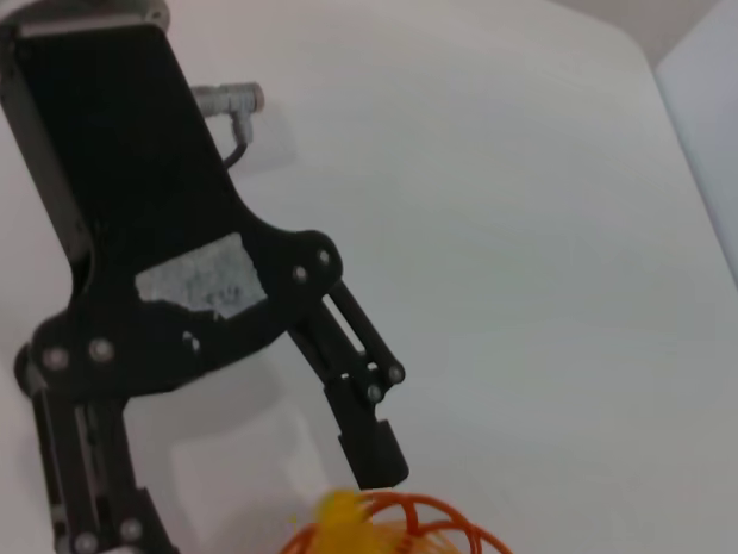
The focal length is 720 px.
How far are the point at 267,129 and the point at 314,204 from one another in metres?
0.051

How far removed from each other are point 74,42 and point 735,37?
0.510 metres

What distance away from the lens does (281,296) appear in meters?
0.188

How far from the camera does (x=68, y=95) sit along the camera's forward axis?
18.3 cm

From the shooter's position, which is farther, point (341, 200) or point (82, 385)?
point (341, 200)

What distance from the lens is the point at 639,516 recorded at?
34.7 cm

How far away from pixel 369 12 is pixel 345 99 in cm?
9.2

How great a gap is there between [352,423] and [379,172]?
0.224m

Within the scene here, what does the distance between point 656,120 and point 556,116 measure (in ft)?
0.343

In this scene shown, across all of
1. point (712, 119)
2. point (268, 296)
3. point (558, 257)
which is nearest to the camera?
point (268, 296)

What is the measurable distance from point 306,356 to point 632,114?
43.0 centimetres

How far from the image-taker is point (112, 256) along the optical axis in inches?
6.80

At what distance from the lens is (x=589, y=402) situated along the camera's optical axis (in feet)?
1.226

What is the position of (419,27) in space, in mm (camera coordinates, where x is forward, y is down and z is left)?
(495, -170, -35)

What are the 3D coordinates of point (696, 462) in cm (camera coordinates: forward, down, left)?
(38.1, 9.8, -17.3)

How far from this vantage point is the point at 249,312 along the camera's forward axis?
7.18 inches

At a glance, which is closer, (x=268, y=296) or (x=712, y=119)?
(x=268, y=296)

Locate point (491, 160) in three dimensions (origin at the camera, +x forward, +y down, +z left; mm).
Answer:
(448, -73, -76)

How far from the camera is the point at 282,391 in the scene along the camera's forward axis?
12.06 inches

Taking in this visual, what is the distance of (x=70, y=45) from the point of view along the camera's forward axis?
0.618ft

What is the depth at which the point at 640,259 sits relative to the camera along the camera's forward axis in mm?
456

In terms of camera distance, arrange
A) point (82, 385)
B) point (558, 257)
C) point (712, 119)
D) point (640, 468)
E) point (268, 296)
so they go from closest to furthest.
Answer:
point (82, 385)
point (268, 296)
point (640, 468)
point (558, 257)
point (712, 119)
